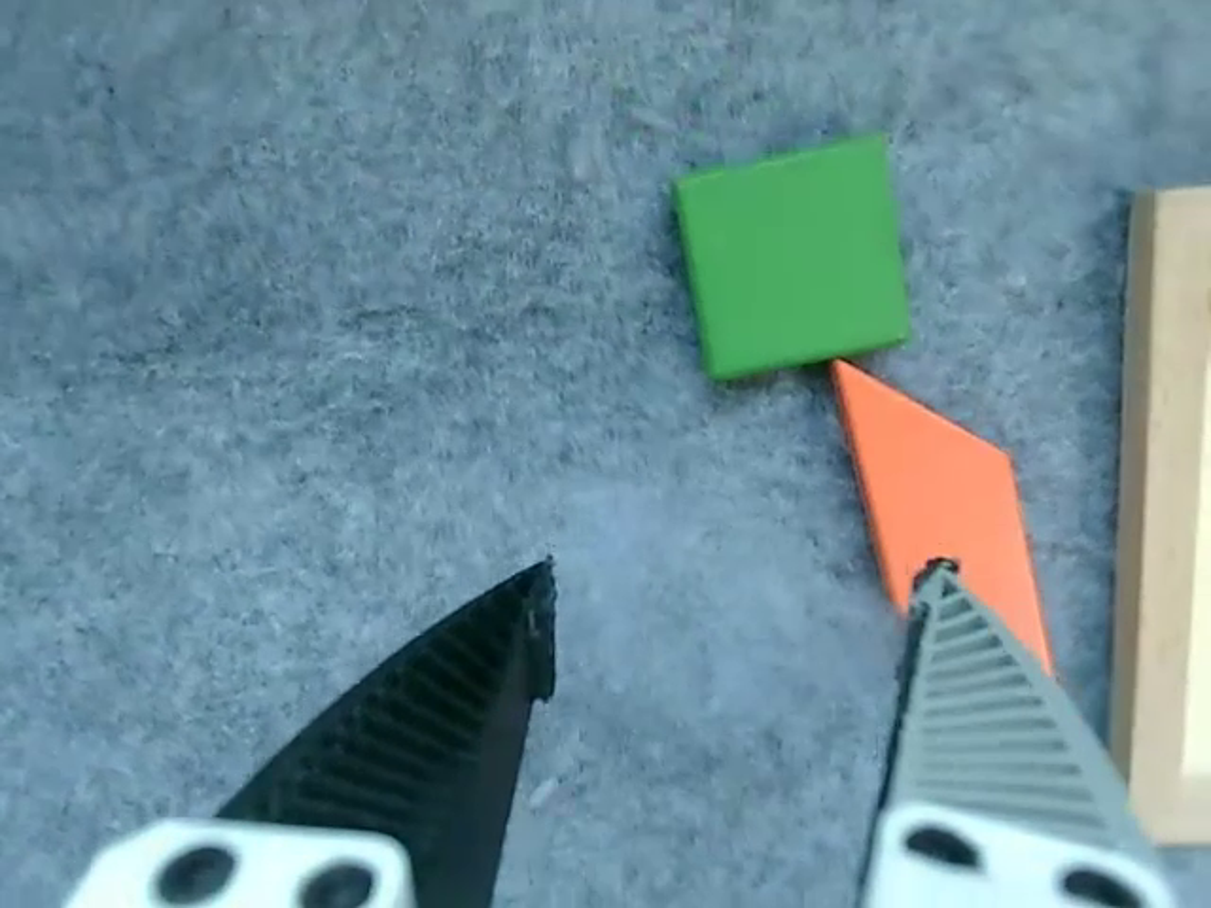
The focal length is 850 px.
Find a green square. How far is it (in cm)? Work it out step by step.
Position in the image: (791, 237)
Opposite edges: (689, 276), (897, 240)
Span in the image = √((897 − 689)² + (276 − 240)²) = 211 px
True span ≈ 3.4 cm
Distance = focal length × true span ÷ span in the image = 850 × 3.4 ÷ 211 = 13.7 cm
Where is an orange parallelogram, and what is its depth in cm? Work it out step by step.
Position in the image: (939, 490)
Opposite edges: (871, 534), (1016, 499)
Span in the image = √((1016 − 871)² + (534 − 499)²) = 149 px
True span ≈ 2.4 cm
Distance = focal length × true span ÷ span in the image = 850 × 2.4 ÷ 149 = 13.7 cm
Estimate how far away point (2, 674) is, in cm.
18.5
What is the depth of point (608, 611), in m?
0.17
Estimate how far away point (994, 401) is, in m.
0.15
